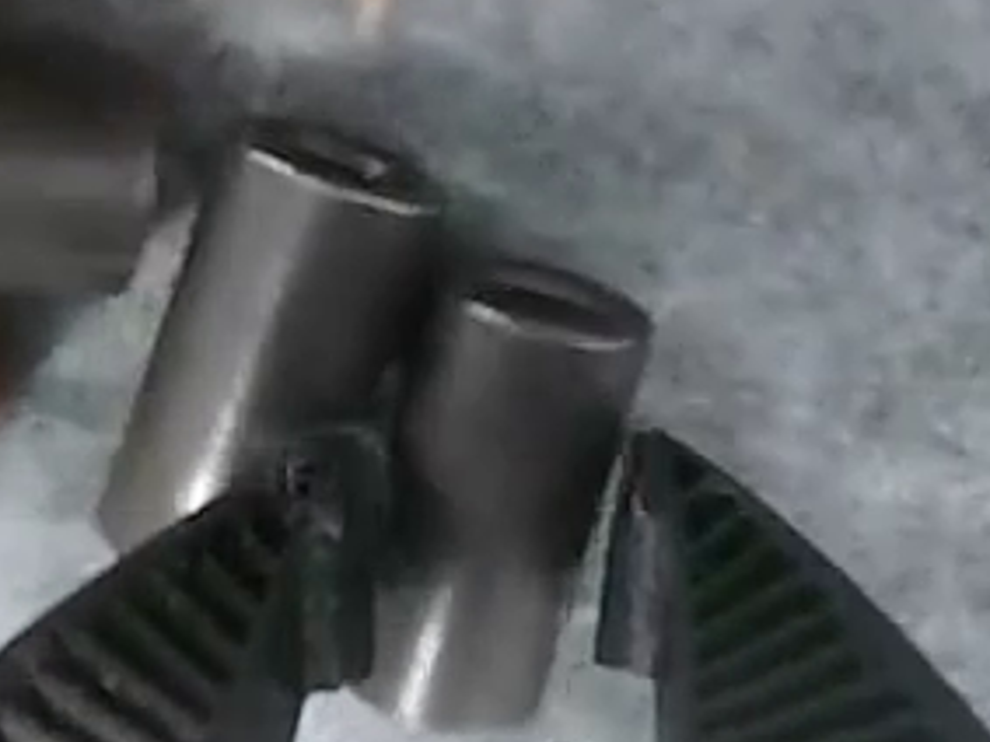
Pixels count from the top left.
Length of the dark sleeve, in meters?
roughly 0.036 m

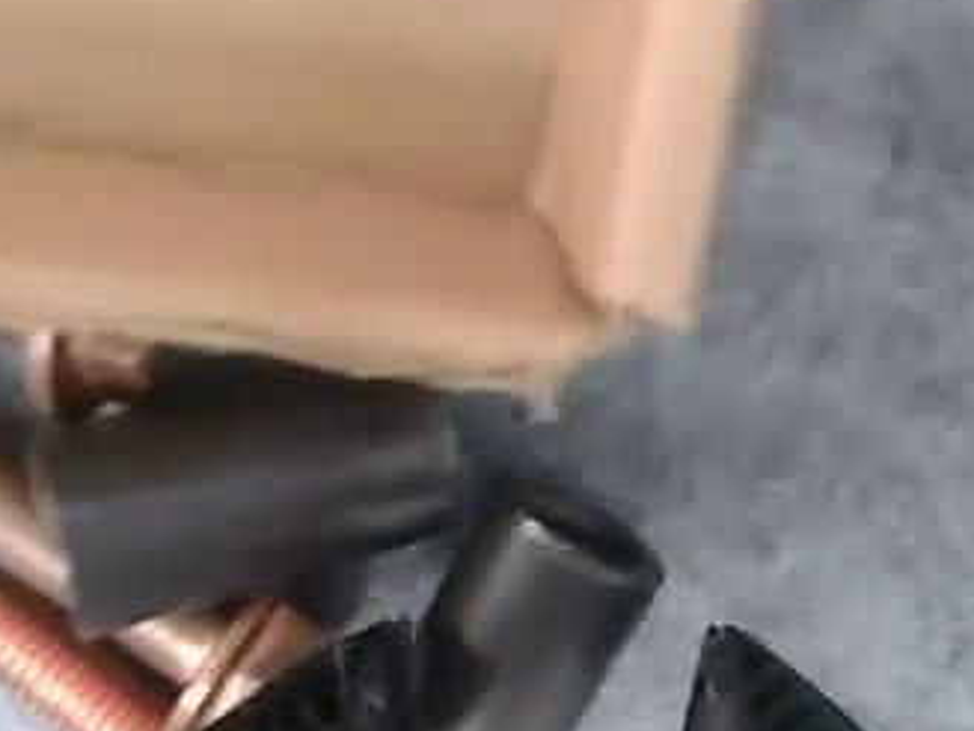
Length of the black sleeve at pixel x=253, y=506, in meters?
roughly 0.034 m

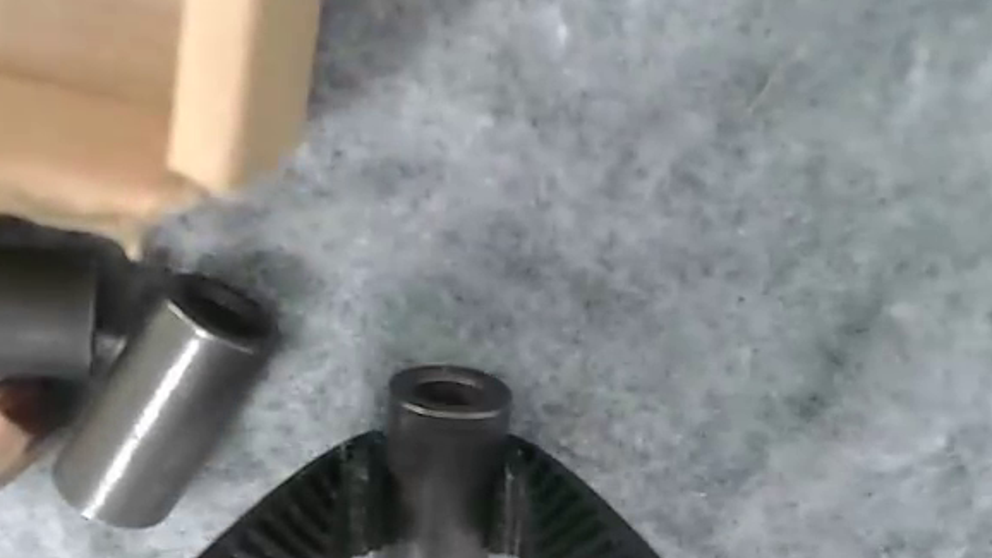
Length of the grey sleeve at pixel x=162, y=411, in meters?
roughly 0.037 m

